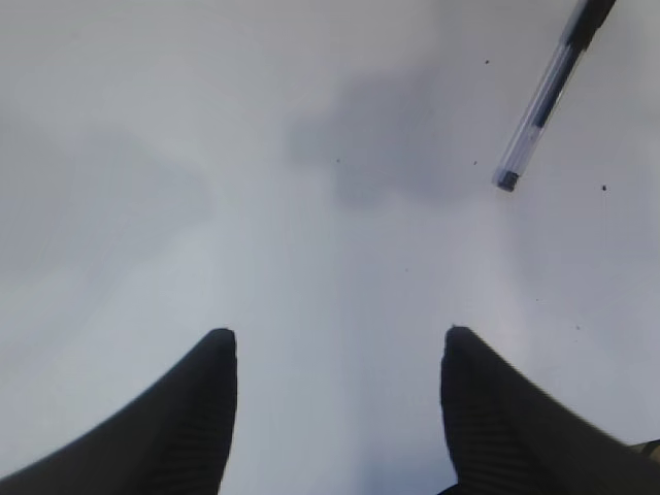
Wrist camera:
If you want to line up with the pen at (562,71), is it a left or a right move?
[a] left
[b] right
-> [b]
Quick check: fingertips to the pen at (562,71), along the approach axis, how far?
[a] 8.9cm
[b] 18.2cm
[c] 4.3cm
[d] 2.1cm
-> [b]
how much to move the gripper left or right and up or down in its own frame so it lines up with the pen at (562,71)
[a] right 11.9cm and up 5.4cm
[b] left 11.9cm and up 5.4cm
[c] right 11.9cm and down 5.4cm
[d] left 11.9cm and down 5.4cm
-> [a]
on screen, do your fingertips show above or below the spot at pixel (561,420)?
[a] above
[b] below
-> [a]
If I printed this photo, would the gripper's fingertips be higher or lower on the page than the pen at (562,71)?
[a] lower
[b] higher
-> [a]
